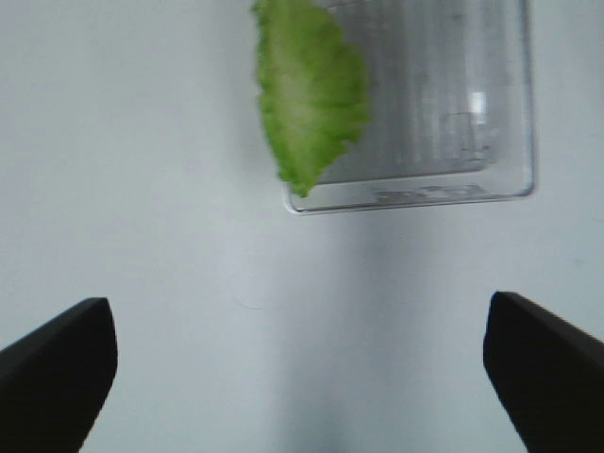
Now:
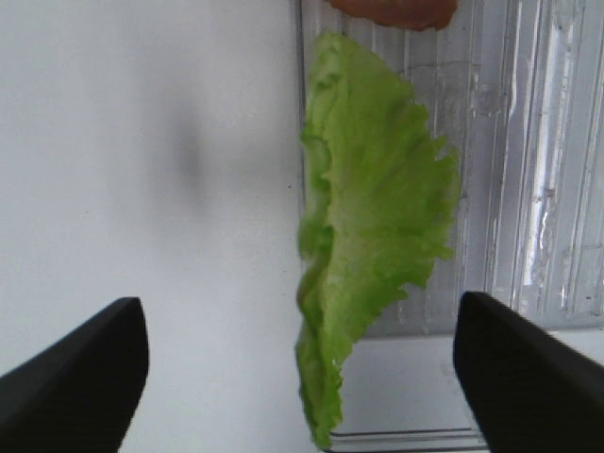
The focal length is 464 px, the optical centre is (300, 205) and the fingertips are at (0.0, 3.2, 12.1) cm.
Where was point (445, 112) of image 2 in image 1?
[354, 30]
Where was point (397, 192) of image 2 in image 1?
[329, 79]
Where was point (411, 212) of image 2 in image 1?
[340, 92]
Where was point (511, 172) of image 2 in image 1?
[402, 63]
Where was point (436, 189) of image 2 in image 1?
[354, 77]
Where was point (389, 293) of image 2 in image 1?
[335, 147]
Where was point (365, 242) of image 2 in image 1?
[313, 110]
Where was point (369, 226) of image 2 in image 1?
[315, 100]
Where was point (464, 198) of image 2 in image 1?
[377, 85]
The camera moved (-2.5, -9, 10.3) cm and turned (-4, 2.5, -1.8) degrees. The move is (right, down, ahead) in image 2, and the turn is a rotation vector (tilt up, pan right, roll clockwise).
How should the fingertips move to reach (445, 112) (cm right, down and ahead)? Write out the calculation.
Same point in image 1: (354, 30)
Lens distortion: small
Without the rotation = (354, 30) rotated by (4, -2.5, 1.8) degrees = (341, -6)
Parallax in y = -6 - 112 = -118 px
Pixels from centre = -6 - 205 = -211 px
Depth = (focal length · move down - pixels from centre · move ahead) / parallax = (464 · (-9) - (-211) · 10.3) / (-118) = (-4176 - (-2173.3)) / (-118) = -2002.7 / (-118) = 17.0 cm
Right of the camera = (x - centre x) · depth / focal length = (445 - 300) · 17.0 / 464 = 5.3 cm
Down from the camera = (y - centre y) · depth / focal length = (112 - 205) · 17.0 / 464 = -3.4 cm
Offset = (right, down, depth) - fingertips = (5.3, -3.4, 17.0) - (0.0, 3.2, 12.1) = (5.3, -6.6, 4.9) cm
Between the fingers? no
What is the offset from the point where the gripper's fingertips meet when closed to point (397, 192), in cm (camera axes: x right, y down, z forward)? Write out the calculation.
Same point in image 1: (329, 79)
Lens distortion: small
Without the rotation = (329, 79) rotated by (4, -2.5, 1.8) degrees = (314, 44)
Parallax in y = 44 - 192 = -148 px
Pixels from centre = 44 - 205 = -161 px
Depth = (focal length · move down - pixels from centre · move ahead) / parallax = (464 · (-9) - (-161) · 10.3) / (-148) = (-4176 - (-1658.3)) / (-148) = -2517.7 / (-148) = 17.0 cm
Right of the camera = (x - centre x) · depth / focal length = (397 - 300) · 17.0 / 464 = 3.6 cm
Down from the camera = (y - centre y) · depth / focal length = (192 - 205) · 17.0 / 464 = -0.5 cm
Offset = (right, down, depth) - fingertips = (3.6, -0.5, 17.0) - (0.0, 3.2, 12.1) = (3.6, -3.7, 4.9) cm
Between the fingers? no
